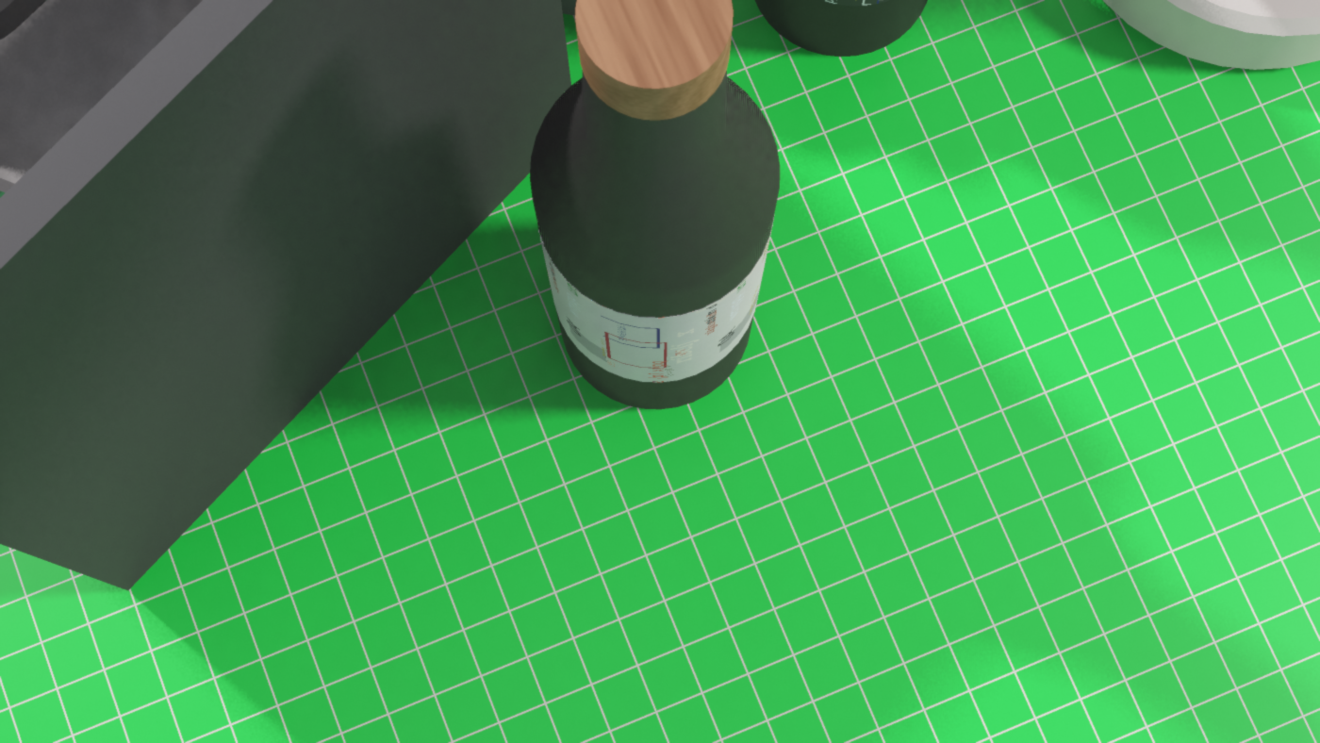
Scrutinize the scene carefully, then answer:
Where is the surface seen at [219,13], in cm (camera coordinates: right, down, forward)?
(-8.7, -7.0, 36.3)

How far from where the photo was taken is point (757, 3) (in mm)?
597

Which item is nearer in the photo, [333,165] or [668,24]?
[668,24]

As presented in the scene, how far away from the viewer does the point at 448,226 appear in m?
0.558

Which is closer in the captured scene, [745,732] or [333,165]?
[333,165]

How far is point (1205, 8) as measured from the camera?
56.4 cm

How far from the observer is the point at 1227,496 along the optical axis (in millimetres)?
564

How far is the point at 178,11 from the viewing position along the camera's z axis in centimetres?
46.0

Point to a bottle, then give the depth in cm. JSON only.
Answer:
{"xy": [654, 202], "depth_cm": 40.6}

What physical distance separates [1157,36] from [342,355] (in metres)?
0.276

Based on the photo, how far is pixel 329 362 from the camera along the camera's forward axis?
559mm

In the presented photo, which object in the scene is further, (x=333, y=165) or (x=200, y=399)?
(x=200, y=399)

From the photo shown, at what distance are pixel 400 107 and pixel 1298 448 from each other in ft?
0.972

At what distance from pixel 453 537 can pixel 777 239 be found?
0.450 feet

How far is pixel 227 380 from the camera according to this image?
497 millimetres

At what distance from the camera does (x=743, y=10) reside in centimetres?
59.9

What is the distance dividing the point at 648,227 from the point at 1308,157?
0.274 metres

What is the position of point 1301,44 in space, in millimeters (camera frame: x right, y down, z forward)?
(198, -101, 572)
